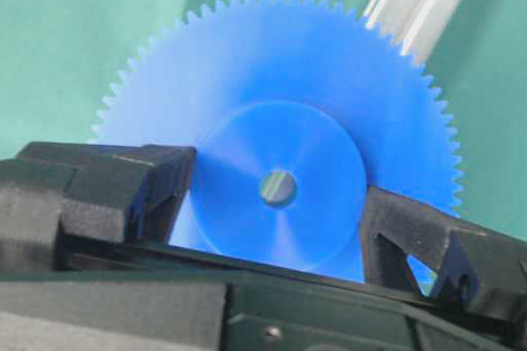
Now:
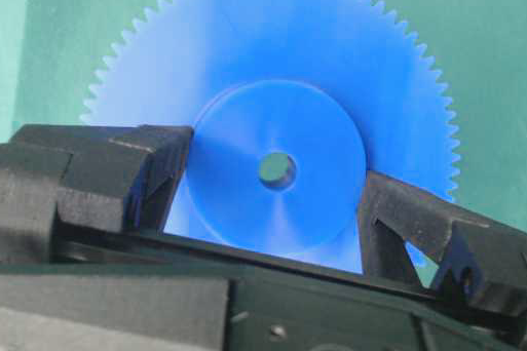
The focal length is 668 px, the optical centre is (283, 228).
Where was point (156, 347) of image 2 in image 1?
moved
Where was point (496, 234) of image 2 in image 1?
on the gripper
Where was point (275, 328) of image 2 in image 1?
moved
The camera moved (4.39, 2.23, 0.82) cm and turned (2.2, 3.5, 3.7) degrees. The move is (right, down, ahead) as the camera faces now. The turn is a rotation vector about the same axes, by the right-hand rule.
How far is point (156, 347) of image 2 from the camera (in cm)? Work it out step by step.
Match in image 1: it moved, so can't triangulate
Depth ≈ 8.7 cm
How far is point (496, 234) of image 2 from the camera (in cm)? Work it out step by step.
Match in image 1: it moves with the camera, so can't triangulate
Depth ≈ 13.8 cm
